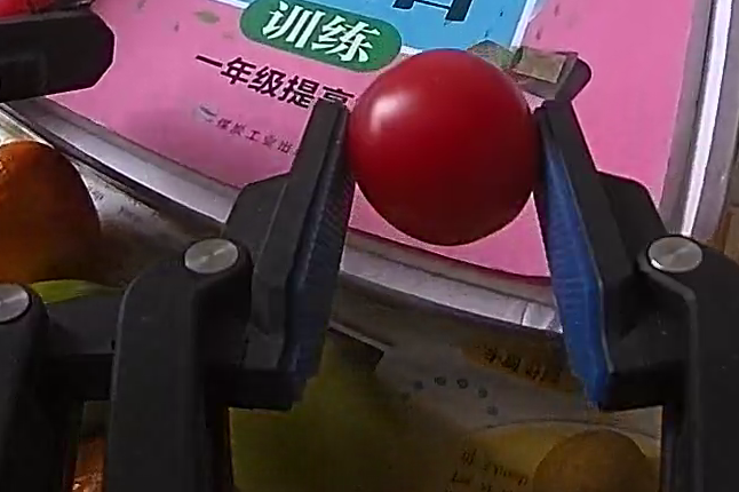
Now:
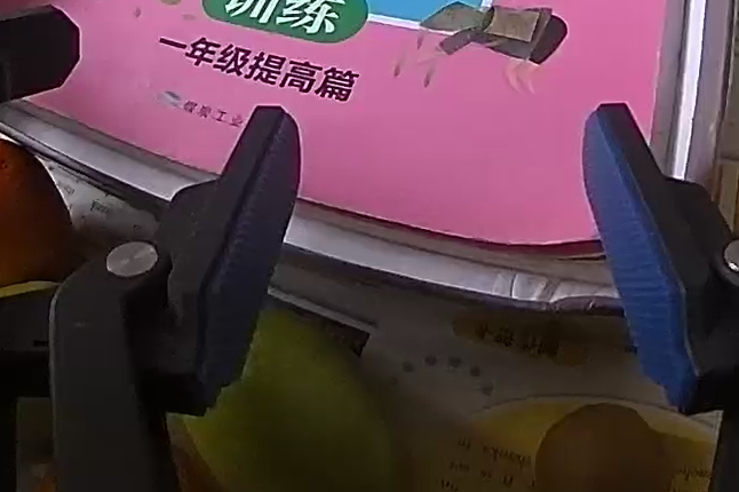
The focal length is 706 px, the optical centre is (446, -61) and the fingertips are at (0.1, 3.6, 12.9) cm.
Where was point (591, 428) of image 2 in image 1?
[588, 452]
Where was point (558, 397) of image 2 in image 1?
[560, 422]
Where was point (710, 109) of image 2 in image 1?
[723, 158]
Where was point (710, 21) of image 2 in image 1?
[729, 73]
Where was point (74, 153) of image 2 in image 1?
[106, 159]
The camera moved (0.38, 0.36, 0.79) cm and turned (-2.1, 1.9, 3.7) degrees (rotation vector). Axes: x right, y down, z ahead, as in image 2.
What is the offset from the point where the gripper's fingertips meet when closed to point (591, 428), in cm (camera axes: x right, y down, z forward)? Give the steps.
In image 1: (588, 452)
Lens distortion: too large to triangulate
Depth by eye ≈ 10.7 cm
Right of the camera ≈ 2.7 cm
Down from the camera ≈ 9.2 cm
From the fingertips = (right, down, depth) − fingertips = (2.7, 9.2, 10.7) − (0.1, 3.6, 12.9) = (2.6, 5.6, -2.2) cm
Would closing now pinch that exact spot? no
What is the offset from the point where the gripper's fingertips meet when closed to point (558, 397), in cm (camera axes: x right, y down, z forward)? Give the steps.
In image 1: (560, 422)
Lens distortion: too large to triangulate
Depth by eye ≈ 12.8 cm
Right of the camera ≈ 2.4 cm
Down from the camera ≈ 9.9 cm
From the fingertips = (right, down, depth) − fingertips = (2.4, 9.9, 12.8) − (0.1, 3.6, 12.9) = (2.3, 6.3, -0.1) cm
Would closing now pinch that exact spot? no
